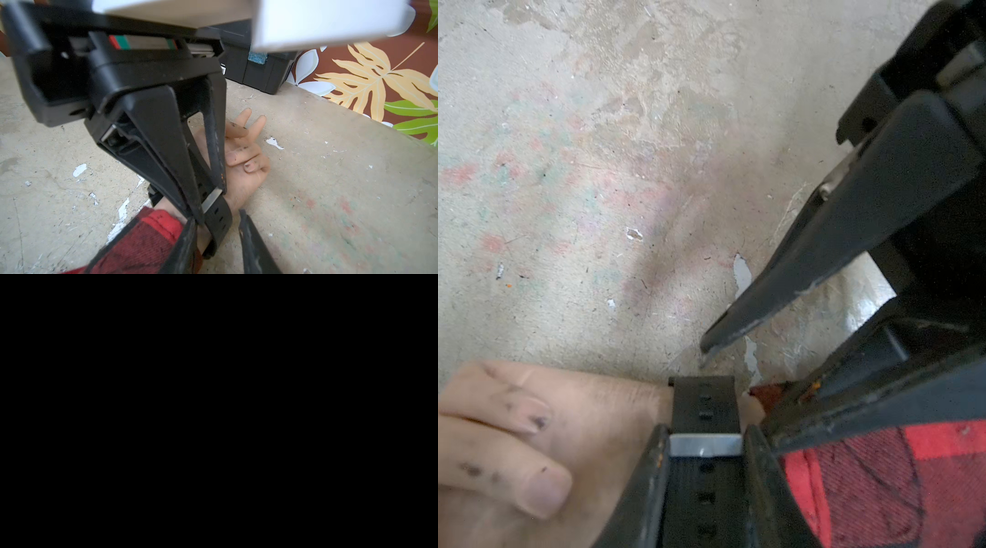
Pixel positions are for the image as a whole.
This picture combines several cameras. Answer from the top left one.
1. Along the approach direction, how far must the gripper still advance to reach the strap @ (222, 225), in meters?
0.008 m
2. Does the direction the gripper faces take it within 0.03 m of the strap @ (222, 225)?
yes
